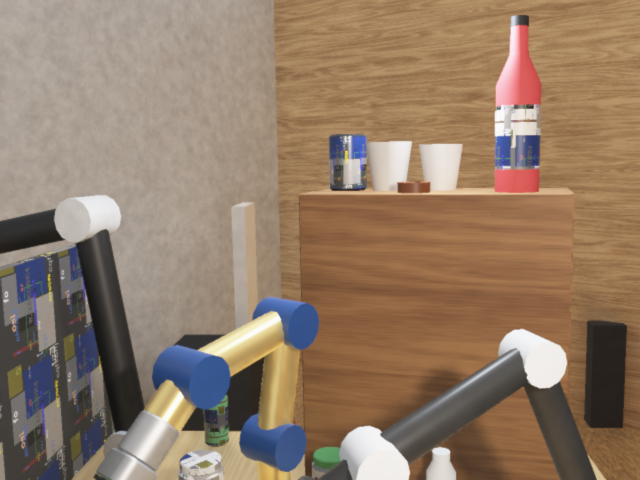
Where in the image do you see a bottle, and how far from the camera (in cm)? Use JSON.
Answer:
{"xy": [518, 117], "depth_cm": 115.5}

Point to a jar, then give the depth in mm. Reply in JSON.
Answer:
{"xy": [201, 466], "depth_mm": 1091}

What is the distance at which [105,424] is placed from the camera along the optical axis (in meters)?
1.53

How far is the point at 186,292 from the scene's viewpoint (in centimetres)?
396.4

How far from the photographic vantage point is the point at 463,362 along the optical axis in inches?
46.74

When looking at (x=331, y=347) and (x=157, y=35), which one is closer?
(x=331, y=347)

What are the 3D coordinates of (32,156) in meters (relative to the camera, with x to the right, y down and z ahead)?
(-1.313, -0.381, 3.098)

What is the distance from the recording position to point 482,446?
119.6 centimetres

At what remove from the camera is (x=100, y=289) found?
111.8cm

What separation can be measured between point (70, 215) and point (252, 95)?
11.084 ft

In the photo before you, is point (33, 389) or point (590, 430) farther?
point (590, 430)

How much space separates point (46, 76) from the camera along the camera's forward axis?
3.13 meters

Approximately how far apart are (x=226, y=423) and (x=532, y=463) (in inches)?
26.02

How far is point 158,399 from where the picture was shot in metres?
0.88

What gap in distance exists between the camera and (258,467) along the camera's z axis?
3.475 feet

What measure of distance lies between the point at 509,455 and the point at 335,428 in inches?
12.40

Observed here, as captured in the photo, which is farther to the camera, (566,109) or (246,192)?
(246,192)

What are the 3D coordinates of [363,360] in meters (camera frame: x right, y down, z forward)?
(0.079, 0.220, 1.239)

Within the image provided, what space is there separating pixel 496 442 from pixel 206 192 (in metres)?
3.10
